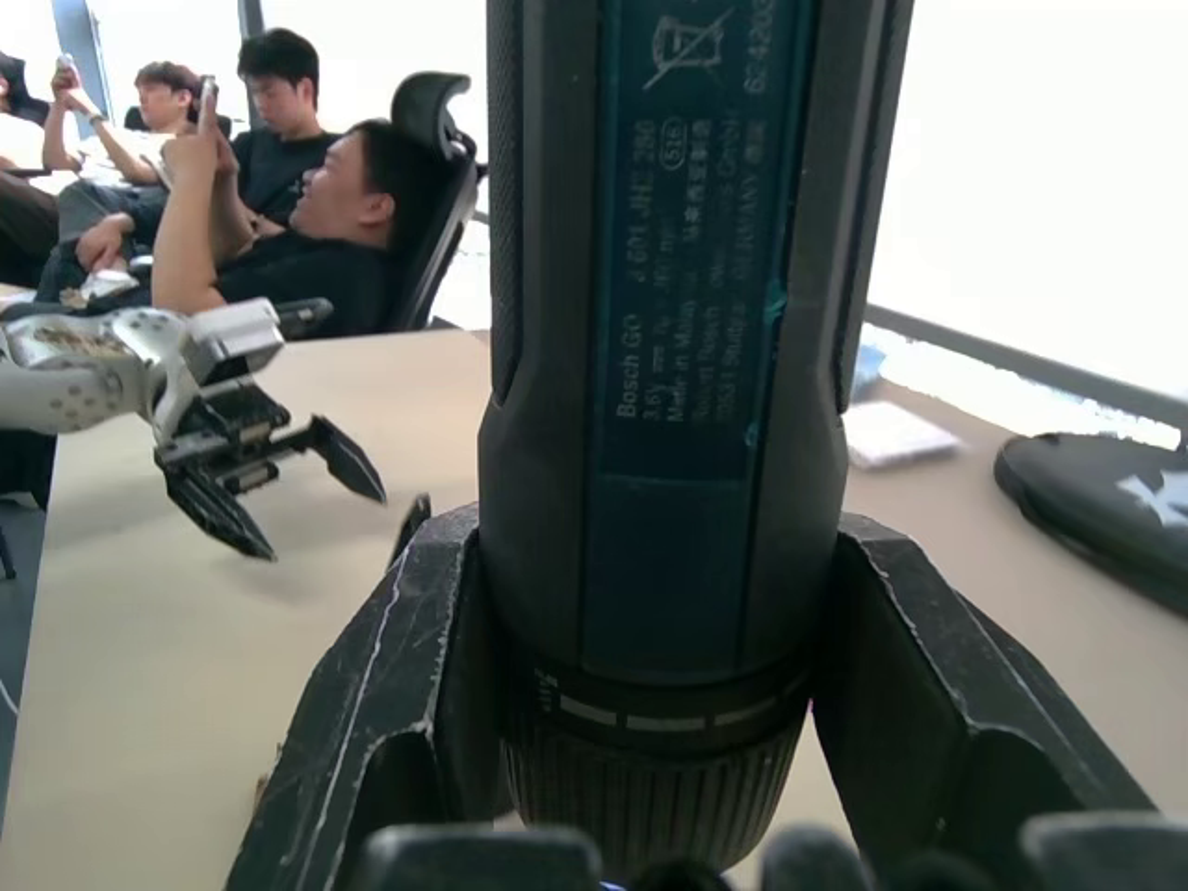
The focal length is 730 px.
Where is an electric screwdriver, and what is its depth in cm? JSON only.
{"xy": [691, 156], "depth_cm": 5.7}
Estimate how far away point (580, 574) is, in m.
0.068
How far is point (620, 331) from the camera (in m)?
0.061
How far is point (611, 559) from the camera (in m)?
0.066
